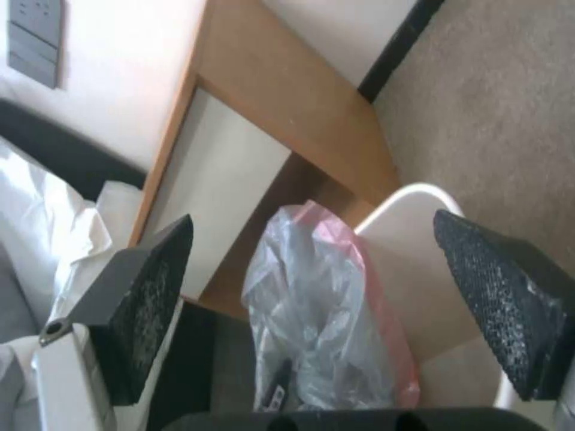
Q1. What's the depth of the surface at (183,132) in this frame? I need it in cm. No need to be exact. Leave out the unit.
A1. 41

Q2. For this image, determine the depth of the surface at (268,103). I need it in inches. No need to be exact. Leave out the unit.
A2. 17

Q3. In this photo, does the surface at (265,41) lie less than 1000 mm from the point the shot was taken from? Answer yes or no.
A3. Yes

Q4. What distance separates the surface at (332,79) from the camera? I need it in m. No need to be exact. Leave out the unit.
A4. 0.67

